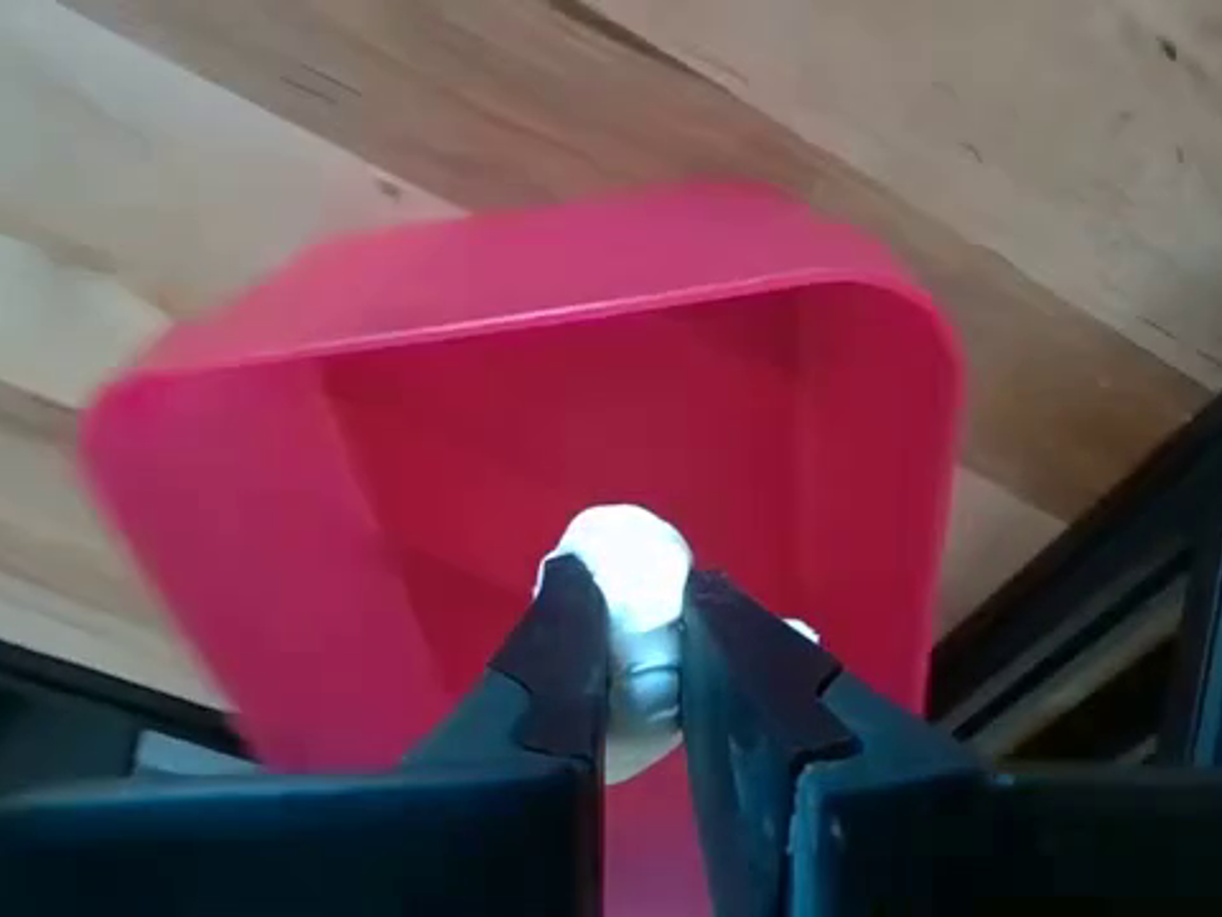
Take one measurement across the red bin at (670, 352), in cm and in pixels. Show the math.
Real size ≈ 12.2 cm
Edges: (119, 524), (953, 428)
Apparent size = √((953 - 119)² + (524 - 428)²) = 840 px
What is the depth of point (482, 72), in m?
0.150
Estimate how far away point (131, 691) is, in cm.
25.8
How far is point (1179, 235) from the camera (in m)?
0.164
